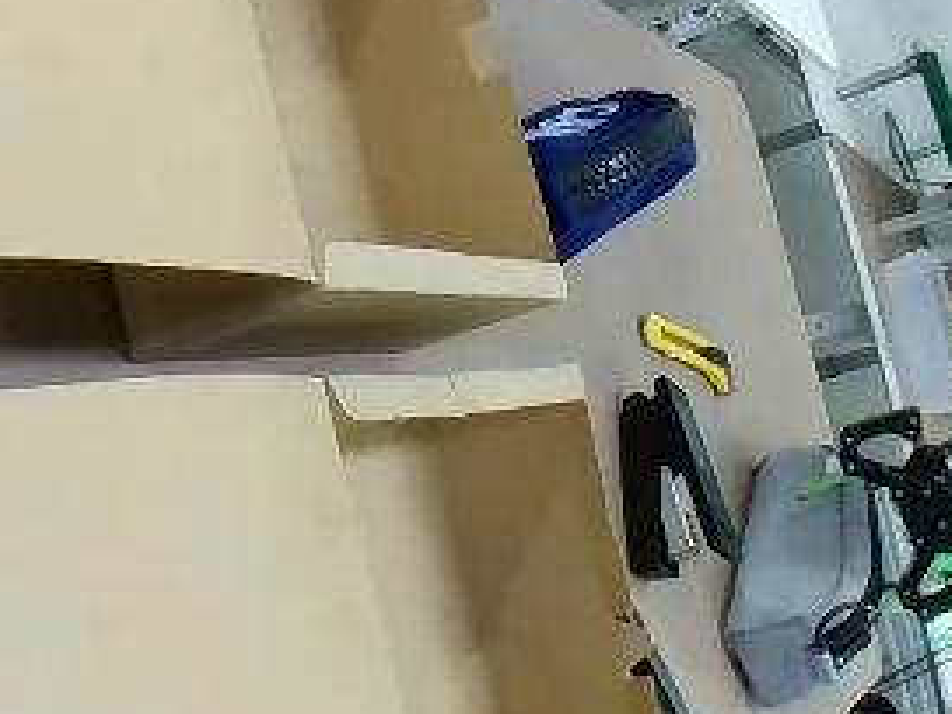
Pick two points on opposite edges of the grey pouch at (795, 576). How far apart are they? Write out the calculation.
Real size: about 8.9 cm
Edge pixels: (740, 565), (863, 591)
Size in pixels = sqrt((863 - 740)^2 + (591 - 565)^2) = 126 px
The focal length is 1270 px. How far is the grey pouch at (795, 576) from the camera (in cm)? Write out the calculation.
Depth = focal length * real size / size in pixels = 1270 * 8.9 / 126 = 89.7 cm
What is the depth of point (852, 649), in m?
0.884
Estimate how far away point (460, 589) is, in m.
0.575
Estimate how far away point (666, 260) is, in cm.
89.4
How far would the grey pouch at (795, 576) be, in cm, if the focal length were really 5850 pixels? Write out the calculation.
Depth = focal length * real size / size in pixels = 5850 * 8.9 / 126 = 413.2 cm
